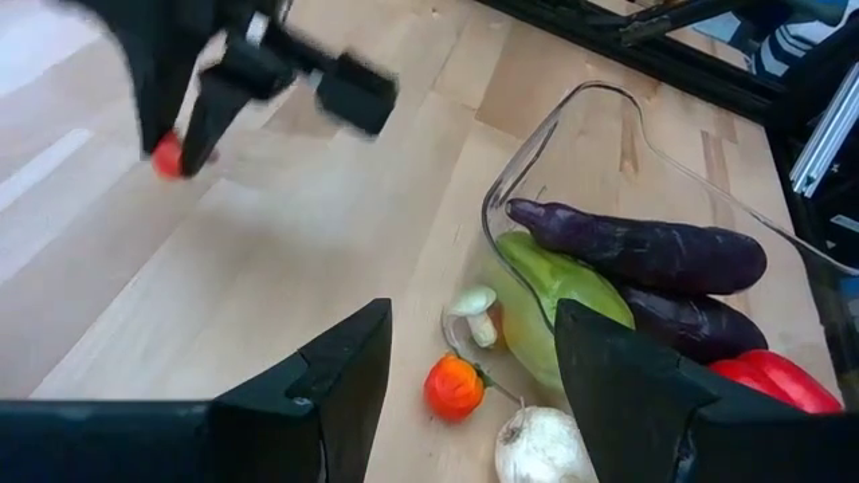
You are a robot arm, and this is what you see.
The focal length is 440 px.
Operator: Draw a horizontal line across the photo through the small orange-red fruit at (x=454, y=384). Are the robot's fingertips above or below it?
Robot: above
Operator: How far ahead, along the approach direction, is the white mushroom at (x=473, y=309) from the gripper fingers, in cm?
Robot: 12.3
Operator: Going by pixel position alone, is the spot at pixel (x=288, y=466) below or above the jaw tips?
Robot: below
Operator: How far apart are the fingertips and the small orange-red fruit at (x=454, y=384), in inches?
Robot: 4.7
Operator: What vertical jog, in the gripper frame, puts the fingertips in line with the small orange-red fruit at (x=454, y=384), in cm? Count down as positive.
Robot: 8.3
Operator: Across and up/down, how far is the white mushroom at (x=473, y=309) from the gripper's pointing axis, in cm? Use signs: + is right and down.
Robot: [1.2, 6.2]
